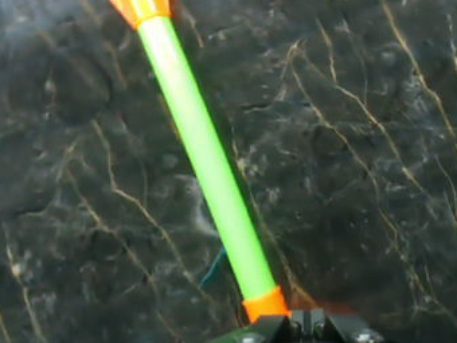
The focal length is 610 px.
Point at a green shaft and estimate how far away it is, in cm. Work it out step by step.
Location: (175, 78)
Opposite edges: (152, 19), (261, 294)
Span in the image = sqrt((261 - 152)**2 + (294 - 19)**2) = 296 px
Actual span ~ 16.6 cm
Depth = focal length * actual span / span in the image = 610 * 16.6 / 296 = 34.2 cm
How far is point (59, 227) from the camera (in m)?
0.360
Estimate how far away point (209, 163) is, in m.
0.341
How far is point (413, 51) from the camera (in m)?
0.368
